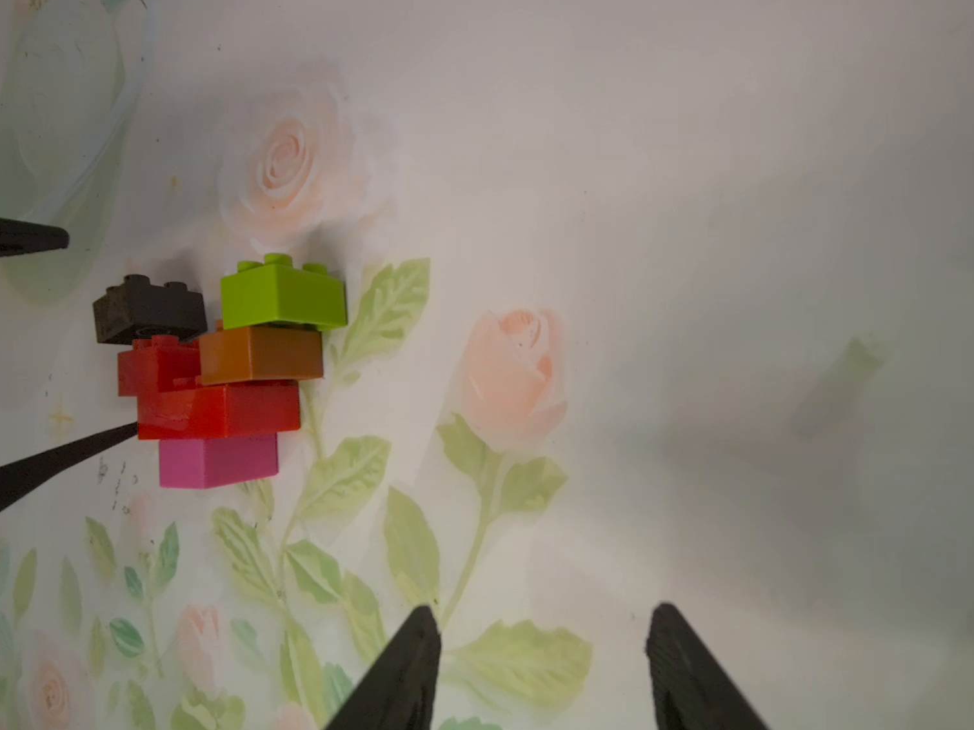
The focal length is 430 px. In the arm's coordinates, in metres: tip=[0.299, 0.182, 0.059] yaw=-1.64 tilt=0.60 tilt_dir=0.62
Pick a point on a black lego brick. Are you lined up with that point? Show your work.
Black lego brick: pixel (139, 309)
Where the gripper would land if it went straight down: (610, 535)
Offset right in the image ≈ -0.219 m
Offset up in the image ≈ 0.076 m
Image right, in the arm's axes = (cos(yaw), sin(yaw)) = (cos(-1.64), sin(-1.64)) = (-0.069, -0.998)
Image up, in the arm's axes = (-sin(yaw), cos(yaw)) = (0.998, -0.069)
Move = offset right × image right + offset up × image up = -0.219 × (-0.069, -0.998) + 0.076 × (0.998, -0.069) = (0.091, 0.213) m
Goal = tip + move = (0.299, 0.182) + (0.091, 0.213) = (0.390, 0.395) m
Distance to move = √(0.091² + 0.213²) = 0.232 m
Lined up (within 0.02 m)? 0.232 ≥ 0.02, so no
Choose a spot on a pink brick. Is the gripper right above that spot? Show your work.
Pink brick: pixel (199, 464)
Where the gripper would land if it went straight down: (610, 535)
Offset right in the image ≈ -0.171 m
Offset up in the image ≈ 0.012 m
Image right, in the arm's axes = (cos(yaw), sin(yaw)) = (cos(-1.64), sin(-1.64)) = (-0.069, -0.998)
Image up, in the arm's axes = (-sin(yaw), cos(yaw)) = (0.998, -0.069)
Move = offset right × image right + offset up × image up = -0.171 × (-0.069, -0.998) + 0.012 × (0.998, -0.069) = (0.024, 0.170) m
Goal = tip + move = (0.299, 0.182) + (0.024, 0.170) = (0.323, 0.352) m
Distance to move = √(0.024² + 0.170²) = 0.172 m
Lined up (within 0.02 m)? 0.172 ≥ 0.02, so no
